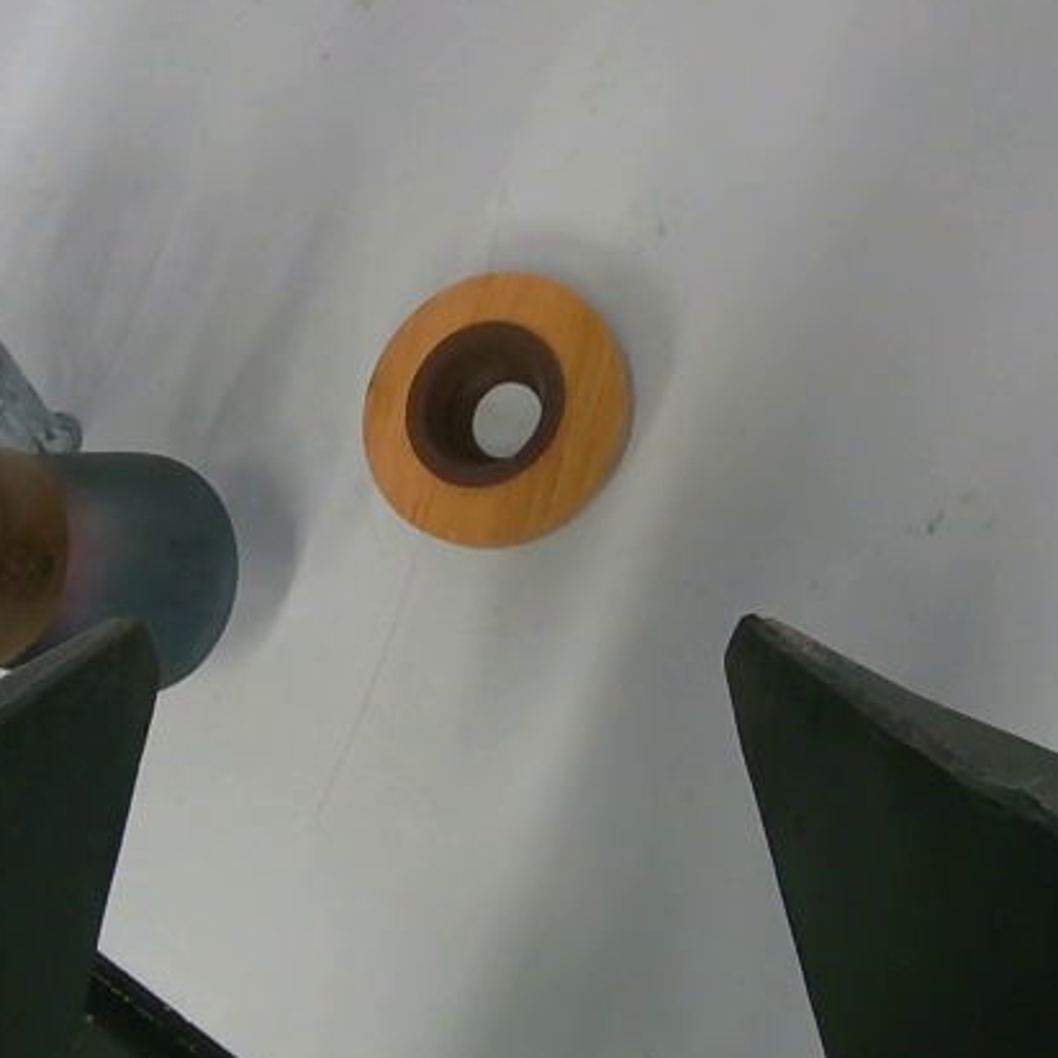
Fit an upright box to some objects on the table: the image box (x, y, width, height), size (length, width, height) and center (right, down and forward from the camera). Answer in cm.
wooden ring: [362, 272, 270, 275]; [9.6, 9.6, 2.4]; [-0.9, -4.1, 36.4] cm

